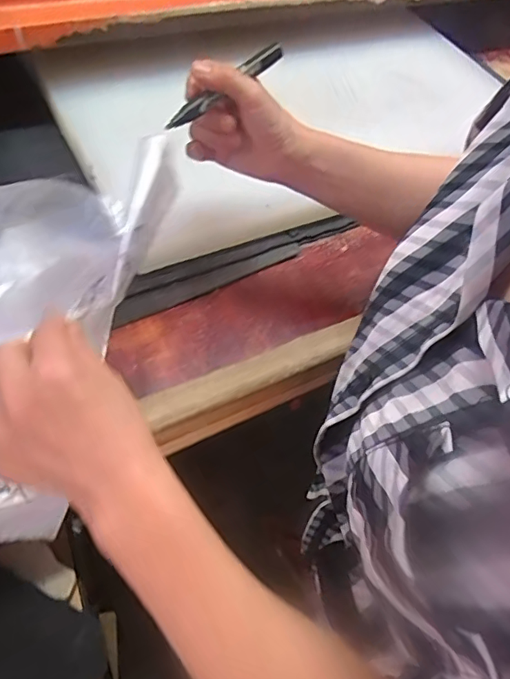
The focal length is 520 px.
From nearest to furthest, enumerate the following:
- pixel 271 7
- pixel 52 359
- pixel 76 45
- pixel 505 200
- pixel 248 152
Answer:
pixel 505 200
pixel 52 359
pixel 248 152
pixel 76 45
pixel 271 7

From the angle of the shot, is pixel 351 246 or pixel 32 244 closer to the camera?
pixel 32 244

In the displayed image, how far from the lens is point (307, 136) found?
1.419 feet

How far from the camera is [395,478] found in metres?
0.234

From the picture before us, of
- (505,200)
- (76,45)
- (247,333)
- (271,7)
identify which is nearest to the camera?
(505,200)

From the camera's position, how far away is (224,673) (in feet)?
0.797

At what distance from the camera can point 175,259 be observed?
53.9 cm

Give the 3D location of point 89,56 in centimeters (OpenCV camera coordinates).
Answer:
(-19.0, -32.5, 59.2)

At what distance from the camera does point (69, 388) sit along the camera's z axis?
270 millimetres

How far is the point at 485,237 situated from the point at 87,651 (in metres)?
0.496

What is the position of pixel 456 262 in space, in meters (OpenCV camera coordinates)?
(0.104, -0.040, 0.266)

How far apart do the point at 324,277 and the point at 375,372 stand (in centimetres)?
27.9

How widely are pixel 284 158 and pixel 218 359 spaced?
19.7 centimetres

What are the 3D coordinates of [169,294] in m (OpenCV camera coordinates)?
(-0.087, -0.046, 0.529)

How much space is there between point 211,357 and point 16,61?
40.1 cm

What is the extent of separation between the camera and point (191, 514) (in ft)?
0.891

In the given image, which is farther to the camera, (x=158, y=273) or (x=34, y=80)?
(x=34, y=80)

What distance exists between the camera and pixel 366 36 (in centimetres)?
74.7

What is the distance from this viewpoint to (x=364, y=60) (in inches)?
29.72

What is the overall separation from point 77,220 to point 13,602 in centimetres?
35.8

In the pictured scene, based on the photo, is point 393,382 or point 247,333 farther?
point 247,333

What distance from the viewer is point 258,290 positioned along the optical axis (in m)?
0.554

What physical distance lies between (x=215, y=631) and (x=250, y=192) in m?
0.407
